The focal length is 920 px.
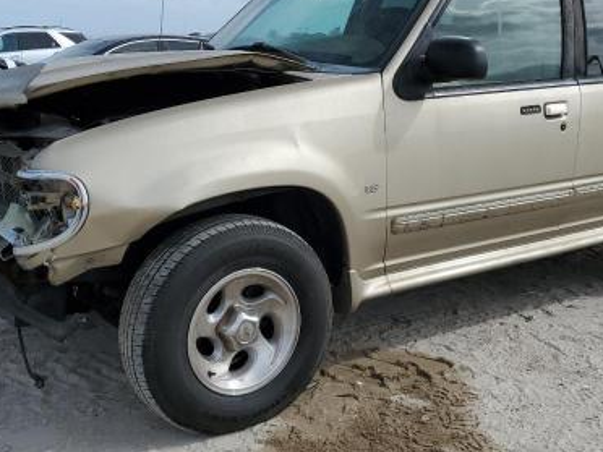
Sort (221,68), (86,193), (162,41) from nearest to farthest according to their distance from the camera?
(86,193)
(221,68)
(162,41)

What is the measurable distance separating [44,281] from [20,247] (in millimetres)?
300

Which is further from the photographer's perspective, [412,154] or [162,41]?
[162,41]

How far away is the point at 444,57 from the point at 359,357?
1601 mm

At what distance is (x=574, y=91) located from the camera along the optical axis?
15.4 ft

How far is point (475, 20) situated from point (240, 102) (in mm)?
1372

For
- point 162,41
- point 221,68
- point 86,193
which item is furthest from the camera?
point 162,41

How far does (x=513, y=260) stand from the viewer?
15.3ft

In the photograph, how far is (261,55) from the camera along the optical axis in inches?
152

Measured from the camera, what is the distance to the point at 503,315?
5256 millimetres

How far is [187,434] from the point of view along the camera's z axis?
12.4ft

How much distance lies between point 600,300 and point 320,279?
2.43 metres

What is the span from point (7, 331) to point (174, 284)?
1.89m

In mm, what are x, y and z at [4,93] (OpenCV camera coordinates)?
(-1170, -524, 3654)

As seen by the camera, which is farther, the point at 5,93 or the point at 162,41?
the point at 162,41

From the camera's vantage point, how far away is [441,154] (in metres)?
4.19

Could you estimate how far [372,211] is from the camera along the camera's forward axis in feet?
13.2

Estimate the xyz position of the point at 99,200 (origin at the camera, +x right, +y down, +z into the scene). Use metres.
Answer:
(-0.72, -0.09, 3.33)

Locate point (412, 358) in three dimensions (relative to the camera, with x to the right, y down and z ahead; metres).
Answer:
(0.55, 0.66, 4.61)

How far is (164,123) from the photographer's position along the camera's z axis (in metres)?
3.51

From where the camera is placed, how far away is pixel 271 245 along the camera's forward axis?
144 inches

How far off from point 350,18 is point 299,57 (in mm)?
318
